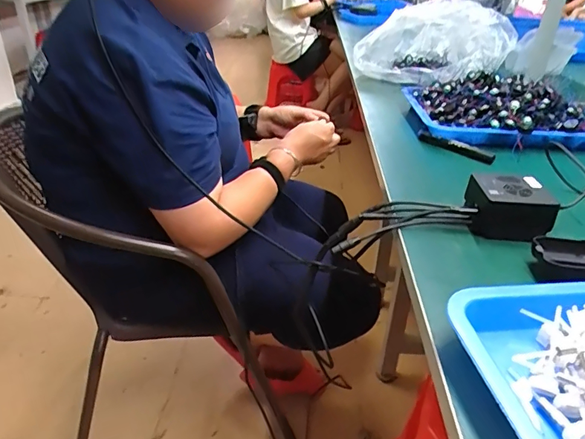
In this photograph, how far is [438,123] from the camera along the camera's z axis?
810 mm

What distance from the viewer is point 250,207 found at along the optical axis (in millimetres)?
783

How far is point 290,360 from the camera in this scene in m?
1.186

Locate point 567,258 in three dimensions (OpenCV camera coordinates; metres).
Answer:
(0.281, 0.040, 0.466)

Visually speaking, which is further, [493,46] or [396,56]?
[396,56]

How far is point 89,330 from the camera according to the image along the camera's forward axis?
4.773ft

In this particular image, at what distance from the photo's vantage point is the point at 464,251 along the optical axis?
496 mm

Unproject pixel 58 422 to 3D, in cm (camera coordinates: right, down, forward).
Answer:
(-70.5, 61.1, 137.6)

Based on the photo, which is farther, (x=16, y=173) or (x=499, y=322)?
(x=16, y=173)

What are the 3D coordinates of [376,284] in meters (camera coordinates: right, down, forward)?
(0.160, 0.123, 0.866)

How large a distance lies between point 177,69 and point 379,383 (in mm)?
994

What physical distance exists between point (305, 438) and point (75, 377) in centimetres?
74.8

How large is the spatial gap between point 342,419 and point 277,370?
0.207 meters

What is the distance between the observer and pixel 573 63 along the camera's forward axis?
1.330 m

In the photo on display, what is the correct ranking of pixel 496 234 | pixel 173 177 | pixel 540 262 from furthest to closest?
1. pixel 173 177
2. pixel 496 234
3. pixel 540 262

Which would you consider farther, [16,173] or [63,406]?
[63,406]

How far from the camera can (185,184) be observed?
2.180ft

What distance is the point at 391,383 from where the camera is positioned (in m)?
1.270

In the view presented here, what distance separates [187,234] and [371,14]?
221.1 cm

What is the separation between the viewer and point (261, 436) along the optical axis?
1.083 m

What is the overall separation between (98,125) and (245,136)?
1.257 ft

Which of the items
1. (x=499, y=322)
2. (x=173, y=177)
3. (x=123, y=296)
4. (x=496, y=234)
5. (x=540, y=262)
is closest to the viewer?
(x=499, y=322)

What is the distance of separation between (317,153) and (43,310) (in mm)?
1229
